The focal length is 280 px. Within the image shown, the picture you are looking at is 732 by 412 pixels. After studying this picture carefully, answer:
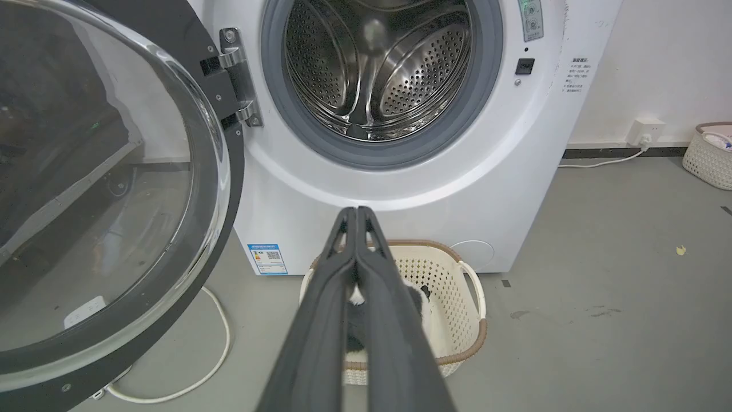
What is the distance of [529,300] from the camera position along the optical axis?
2.050 ft

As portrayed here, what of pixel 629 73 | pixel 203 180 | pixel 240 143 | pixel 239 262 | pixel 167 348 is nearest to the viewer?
pixel 203 180

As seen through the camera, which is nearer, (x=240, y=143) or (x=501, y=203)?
(x=240, y=143)

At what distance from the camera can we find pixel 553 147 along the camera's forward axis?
0.440 meters

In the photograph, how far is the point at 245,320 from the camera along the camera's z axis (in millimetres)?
616

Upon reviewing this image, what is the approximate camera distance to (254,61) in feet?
1.286

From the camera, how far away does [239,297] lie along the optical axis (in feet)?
2.180

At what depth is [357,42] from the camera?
27.38 inches

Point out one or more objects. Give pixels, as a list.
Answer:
- door (108, 194)

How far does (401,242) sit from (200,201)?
37.3 cm

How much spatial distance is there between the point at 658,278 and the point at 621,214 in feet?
0.781

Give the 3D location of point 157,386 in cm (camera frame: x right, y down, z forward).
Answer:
(-40.1, 36.4, 51.8)

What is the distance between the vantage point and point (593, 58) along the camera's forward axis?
35.6 cm

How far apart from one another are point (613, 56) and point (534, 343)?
0.907 meters

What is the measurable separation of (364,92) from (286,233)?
0.440 meters

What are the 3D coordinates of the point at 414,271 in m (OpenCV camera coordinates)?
(0.108, 0.156, 0.599)

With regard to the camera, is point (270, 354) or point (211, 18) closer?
point (211, 18)

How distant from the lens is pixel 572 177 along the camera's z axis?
3.168 ft
